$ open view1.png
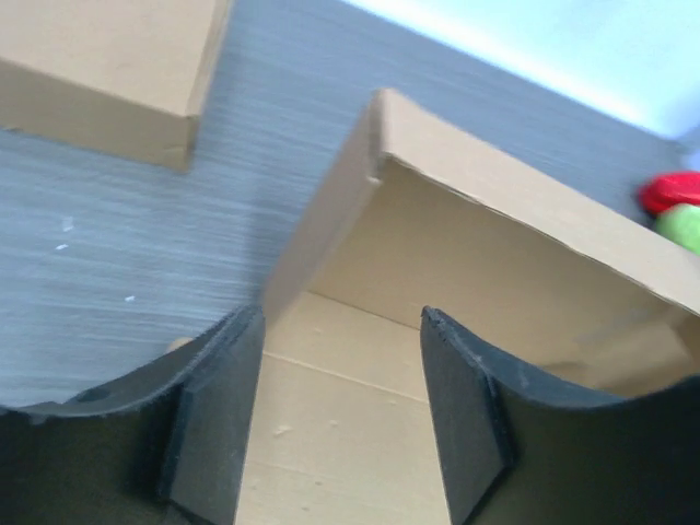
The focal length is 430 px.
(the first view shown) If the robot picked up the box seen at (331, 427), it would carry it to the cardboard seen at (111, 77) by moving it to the left in the frame.
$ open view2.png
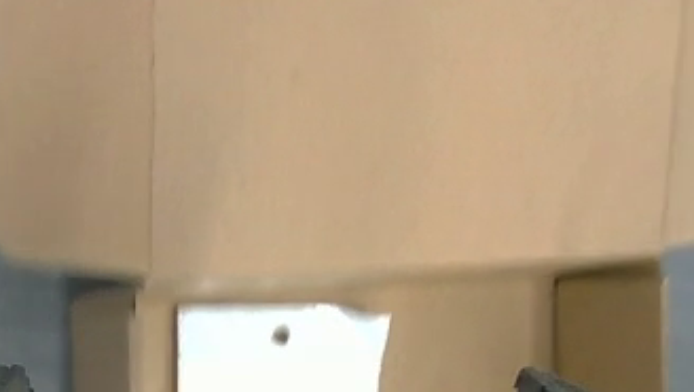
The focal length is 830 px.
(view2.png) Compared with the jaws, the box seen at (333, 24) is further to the right in the image.
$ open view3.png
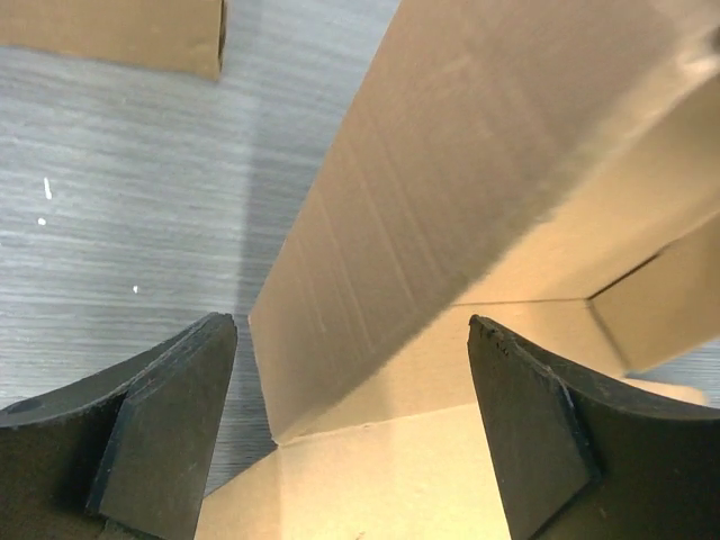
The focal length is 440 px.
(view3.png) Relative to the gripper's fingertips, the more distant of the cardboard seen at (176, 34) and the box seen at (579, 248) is the cardboard.
